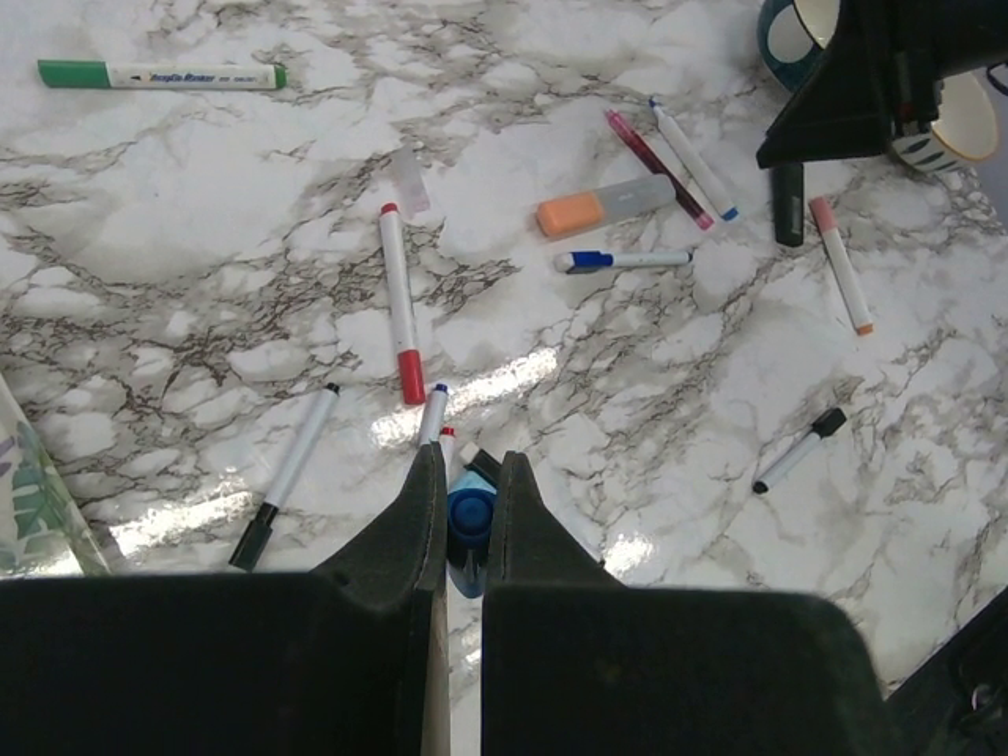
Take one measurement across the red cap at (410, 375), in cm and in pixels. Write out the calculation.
Physical size ≈ 3.1 cm
Opposite edges: (408, 350), (414, 403)
Apparent size = √((414 − 408)² + (403 − 350)²) = 53 px
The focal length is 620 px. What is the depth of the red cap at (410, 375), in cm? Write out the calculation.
Distance = focal length × physical size ÷ apparent size = 620 × 3.1 ÷ 53 = 36.3 cm
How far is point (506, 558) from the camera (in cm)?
8.2
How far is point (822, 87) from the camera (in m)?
0.35
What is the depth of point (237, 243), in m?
0.34
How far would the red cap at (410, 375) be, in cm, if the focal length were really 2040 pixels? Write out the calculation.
Distance = focal length × physical size ÷ apparent size = 2040 × 3.1 ÷ 53 = 119.3 cm
